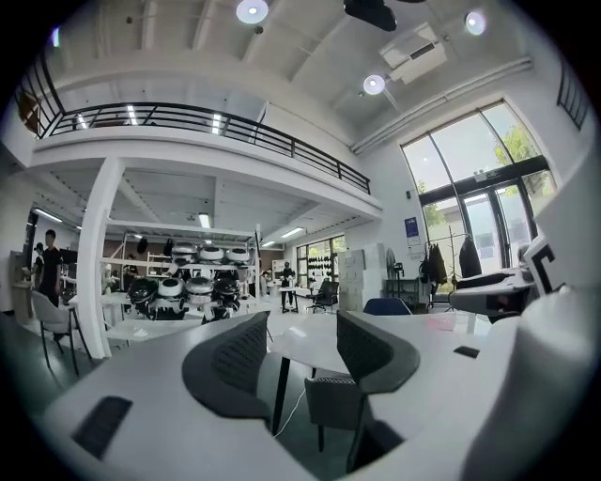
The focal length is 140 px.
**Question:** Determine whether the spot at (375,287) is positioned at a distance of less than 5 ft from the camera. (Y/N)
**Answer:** N

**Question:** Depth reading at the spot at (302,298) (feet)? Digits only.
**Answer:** 19.9

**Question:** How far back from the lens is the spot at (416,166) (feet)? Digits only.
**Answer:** 9.8

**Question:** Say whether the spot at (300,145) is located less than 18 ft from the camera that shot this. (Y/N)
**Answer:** Y

